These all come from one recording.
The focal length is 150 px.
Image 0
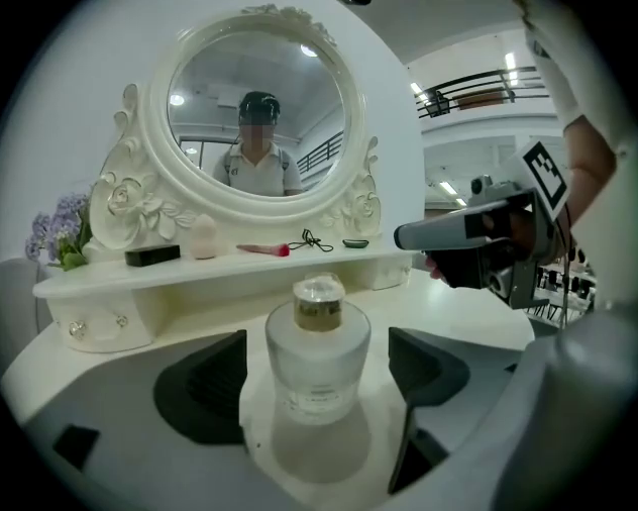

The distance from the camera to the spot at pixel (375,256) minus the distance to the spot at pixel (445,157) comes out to -1888 millimeters.
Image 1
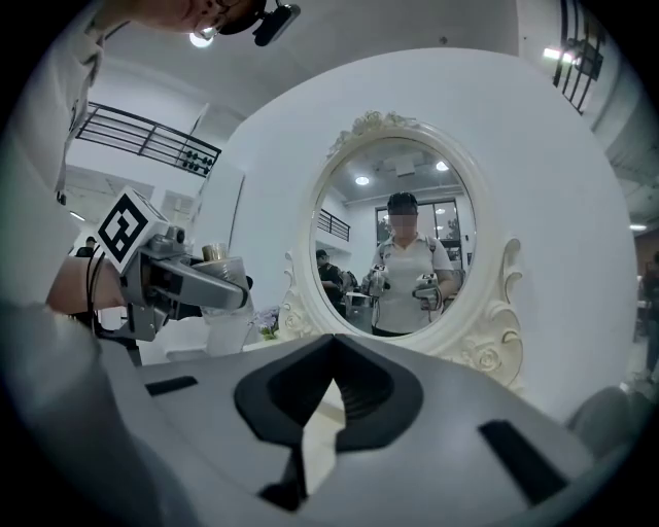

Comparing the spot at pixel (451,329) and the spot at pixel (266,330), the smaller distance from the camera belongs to the spot at pixel (451,329).
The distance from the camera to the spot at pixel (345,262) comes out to 445 millimeters.
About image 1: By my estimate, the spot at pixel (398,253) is 369 millimeters from the camera.
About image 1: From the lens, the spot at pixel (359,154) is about 457 millimeters away.
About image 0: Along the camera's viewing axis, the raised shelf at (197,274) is 129 millimeters out.
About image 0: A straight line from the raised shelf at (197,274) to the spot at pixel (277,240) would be 165 millimeters long.
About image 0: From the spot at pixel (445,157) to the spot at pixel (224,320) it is 3839 millimeters.
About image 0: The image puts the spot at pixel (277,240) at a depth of 282 millimeters.
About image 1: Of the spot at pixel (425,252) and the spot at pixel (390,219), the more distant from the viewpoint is the spot at pixel (390,219).
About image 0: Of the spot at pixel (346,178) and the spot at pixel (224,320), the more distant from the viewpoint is the spot at pixel (346,178).
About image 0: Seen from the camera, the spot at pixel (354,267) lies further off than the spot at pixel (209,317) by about 158 millimeters.
